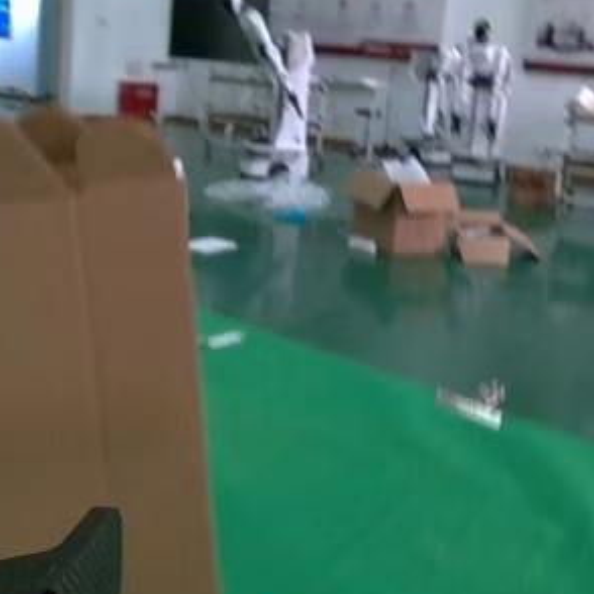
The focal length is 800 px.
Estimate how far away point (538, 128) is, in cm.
386.8
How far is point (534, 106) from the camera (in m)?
3.877
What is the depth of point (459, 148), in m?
3.869
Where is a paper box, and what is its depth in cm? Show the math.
Position in the image: (403, 219)
Endpoints: (353, 206), (449, 223)
Size in the image = sqrt((449 - 353)^2 + (223 - 206)^2) = 97 px
Physical size ≈ 35.9 cm
Depth = focal length * physical size / size in the image = 800 * 35.9 / 97 = 296.1 cm
